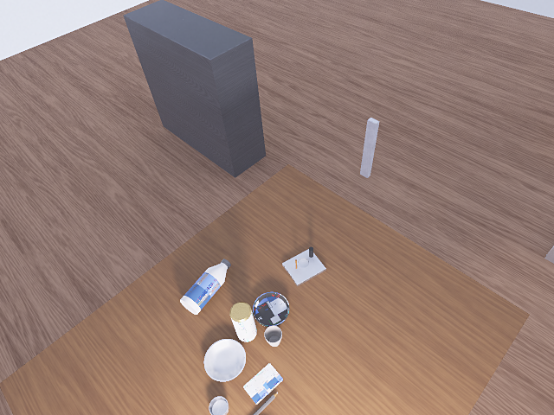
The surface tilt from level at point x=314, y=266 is 0 degrees.
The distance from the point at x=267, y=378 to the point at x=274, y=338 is 0.10 m.
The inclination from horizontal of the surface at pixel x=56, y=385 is 0 degrees.
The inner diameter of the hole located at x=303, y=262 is 0.03 m.
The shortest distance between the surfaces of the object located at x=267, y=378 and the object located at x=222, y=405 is 0.05 m.
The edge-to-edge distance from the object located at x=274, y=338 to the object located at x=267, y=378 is 0.04 m.
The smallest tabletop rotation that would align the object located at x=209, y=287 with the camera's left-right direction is 56 degrees.
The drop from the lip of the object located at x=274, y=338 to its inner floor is 0.04 m.
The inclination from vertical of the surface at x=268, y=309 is 90 degrees.
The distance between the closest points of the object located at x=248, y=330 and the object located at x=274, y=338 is 0.03 m.
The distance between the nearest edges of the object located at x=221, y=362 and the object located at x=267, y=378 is 0.03 m.
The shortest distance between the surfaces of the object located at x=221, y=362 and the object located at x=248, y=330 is 0.01 m.
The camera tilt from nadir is 40 degrees.
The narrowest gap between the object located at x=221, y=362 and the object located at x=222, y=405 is 0.03 m.
